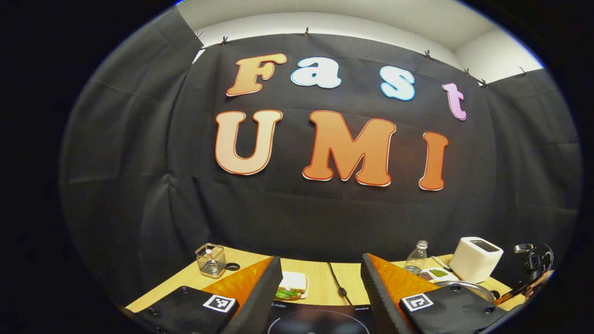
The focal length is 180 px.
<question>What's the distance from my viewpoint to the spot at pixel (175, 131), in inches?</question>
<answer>28.1 in</answer>
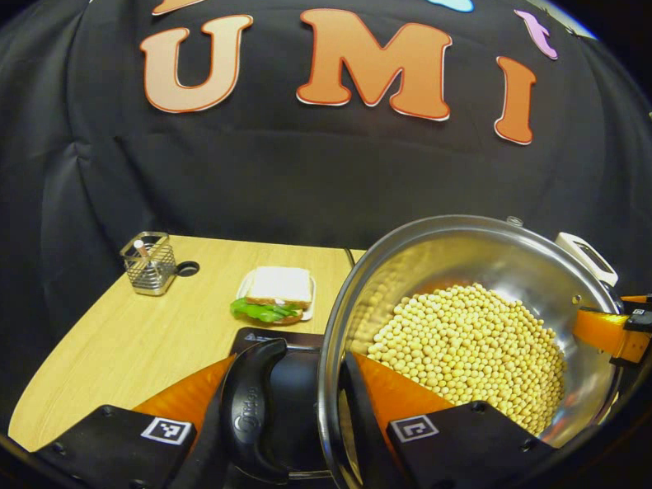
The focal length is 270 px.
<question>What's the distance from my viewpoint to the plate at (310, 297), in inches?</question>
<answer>17.6 in</answer>
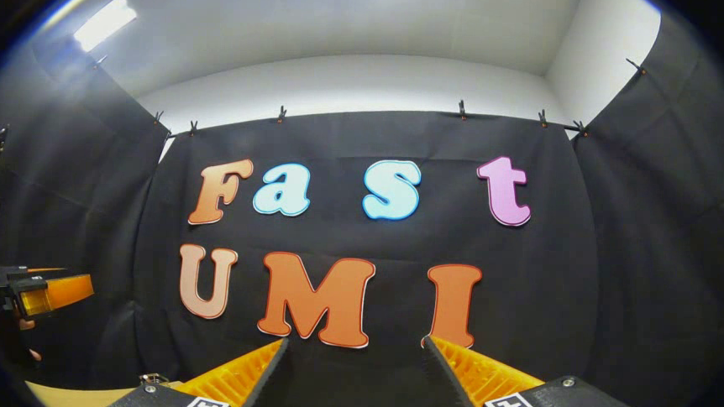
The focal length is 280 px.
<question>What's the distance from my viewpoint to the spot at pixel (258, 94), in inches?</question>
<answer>88.4 in</answer>
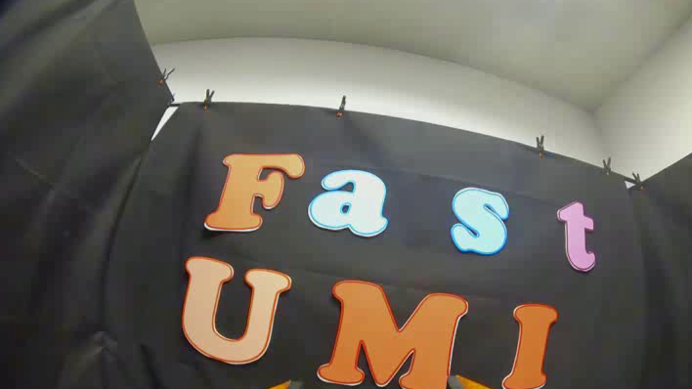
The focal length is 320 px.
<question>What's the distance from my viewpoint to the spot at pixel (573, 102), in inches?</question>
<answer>98.6 in</answer>
